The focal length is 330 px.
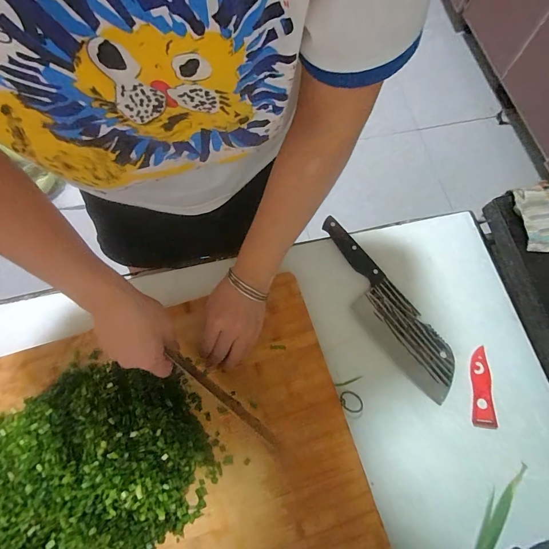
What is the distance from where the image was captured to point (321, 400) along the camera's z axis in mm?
431

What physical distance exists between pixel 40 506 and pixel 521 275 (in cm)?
66.9

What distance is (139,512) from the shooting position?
14.75 inches

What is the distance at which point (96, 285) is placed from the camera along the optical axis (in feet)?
1.08

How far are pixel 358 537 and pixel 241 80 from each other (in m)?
0.48

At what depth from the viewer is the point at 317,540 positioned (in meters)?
0.38

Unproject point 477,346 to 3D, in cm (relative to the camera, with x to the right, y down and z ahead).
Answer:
(29.2, 10.3, 47.6)

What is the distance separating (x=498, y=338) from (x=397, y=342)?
15.1 centimetres

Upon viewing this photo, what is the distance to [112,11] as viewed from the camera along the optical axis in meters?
0.18

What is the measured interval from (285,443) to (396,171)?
1276 mm

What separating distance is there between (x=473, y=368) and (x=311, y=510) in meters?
0.29

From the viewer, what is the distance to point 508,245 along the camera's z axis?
0.48 metres

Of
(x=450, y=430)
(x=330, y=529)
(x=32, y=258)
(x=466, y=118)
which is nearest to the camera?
(x=32, y=258)

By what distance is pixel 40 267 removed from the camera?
0.31 metres

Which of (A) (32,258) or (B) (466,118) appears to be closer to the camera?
(A) (32,258)

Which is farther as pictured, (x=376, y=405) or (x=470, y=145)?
(x=470, y=145)

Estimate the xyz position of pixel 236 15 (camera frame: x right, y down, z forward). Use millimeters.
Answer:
(-22, -152, 195)

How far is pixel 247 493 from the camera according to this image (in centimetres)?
39.9

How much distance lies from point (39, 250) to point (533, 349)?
0.62 meters

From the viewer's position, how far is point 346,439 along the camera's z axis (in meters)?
0.42

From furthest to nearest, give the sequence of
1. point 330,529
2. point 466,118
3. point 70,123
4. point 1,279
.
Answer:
point 466,118
point 1,279
point 330,529
point 70,123

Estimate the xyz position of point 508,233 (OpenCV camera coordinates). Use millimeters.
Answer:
(335, -58, 474)

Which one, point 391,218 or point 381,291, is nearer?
point 381,291
